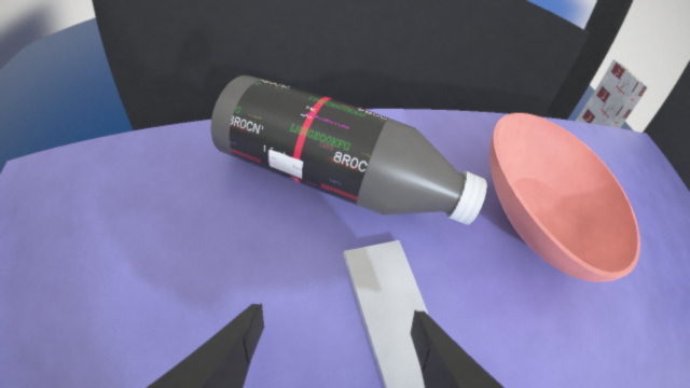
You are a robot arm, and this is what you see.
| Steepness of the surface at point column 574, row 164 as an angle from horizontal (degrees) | 53 |
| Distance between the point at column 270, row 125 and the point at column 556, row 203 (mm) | 234 |
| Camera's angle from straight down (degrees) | 39 |
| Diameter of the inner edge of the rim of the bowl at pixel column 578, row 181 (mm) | 144 |
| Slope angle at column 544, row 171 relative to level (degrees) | 36 |
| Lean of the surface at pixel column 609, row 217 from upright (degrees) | 38 |
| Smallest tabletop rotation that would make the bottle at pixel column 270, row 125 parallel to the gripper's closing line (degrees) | 19 |
